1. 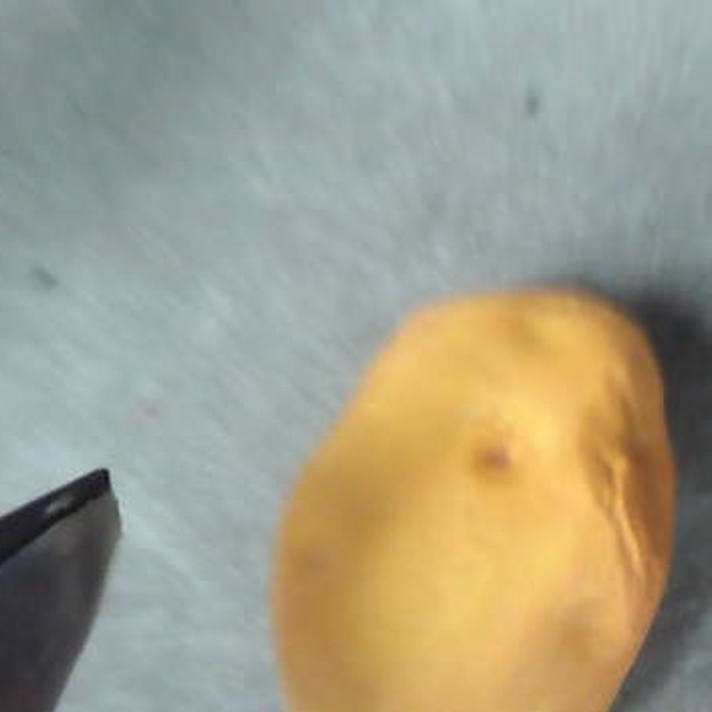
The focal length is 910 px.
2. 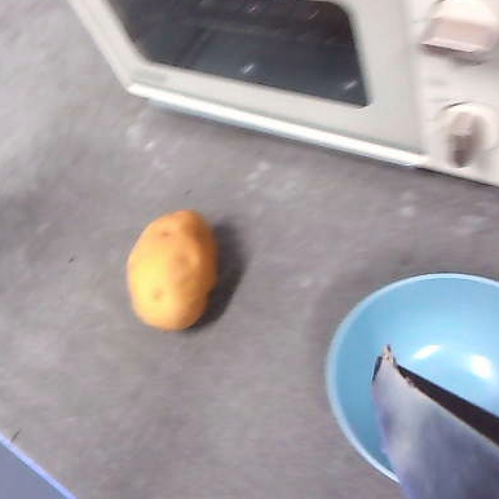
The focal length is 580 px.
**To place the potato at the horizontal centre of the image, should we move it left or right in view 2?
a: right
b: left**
a

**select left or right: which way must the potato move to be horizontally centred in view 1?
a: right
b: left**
b

